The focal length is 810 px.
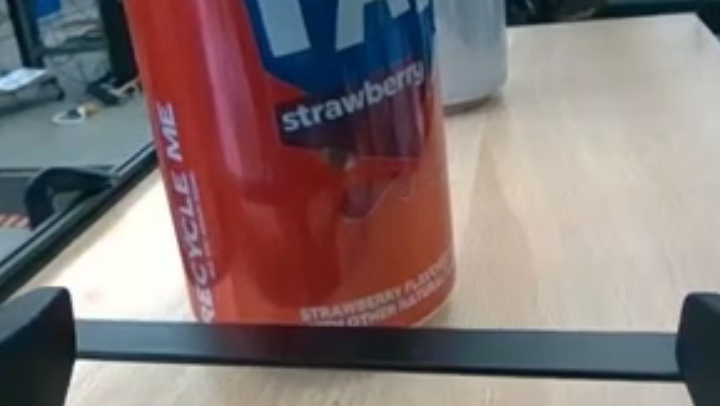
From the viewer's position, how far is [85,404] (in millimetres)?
175

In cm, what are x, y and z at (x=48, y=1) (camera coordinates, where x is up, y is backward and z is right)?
(136.7, -528.8, -211.3)

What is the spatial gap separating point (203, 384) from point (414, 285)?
0.190ft

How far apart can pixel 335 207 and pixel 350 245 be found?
1.0cm

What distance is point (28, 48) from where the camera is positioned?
15.756 feet

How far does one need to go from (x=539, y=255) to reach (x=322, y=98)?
8.8 cm

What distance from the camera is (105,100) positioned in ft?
14.73

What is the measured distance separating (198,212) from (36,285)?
0.41 m

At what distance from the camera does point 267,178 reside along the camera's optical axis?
0.19 m

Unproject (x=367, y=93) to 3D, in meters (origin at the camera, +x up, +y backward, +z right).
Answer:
(0.025, -0.183, 0.001)

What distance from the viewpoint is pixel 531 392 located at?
156mm

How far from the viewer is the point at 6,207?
10.535 ft

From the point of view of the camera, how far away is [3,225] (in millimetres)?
3050

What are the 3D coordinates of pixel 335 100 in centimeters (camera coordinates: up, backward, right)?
(2.3, -18.1, -0.6)

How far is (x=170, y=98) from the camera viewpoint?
18.7 centimetres

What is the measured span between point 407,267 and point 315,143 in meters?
0.04

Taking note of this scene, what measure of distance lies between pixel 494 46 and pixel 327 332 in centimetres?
21.9

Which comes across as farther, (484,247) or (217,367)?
(484,247)

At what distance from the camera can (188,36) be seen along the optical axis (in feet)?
0.58
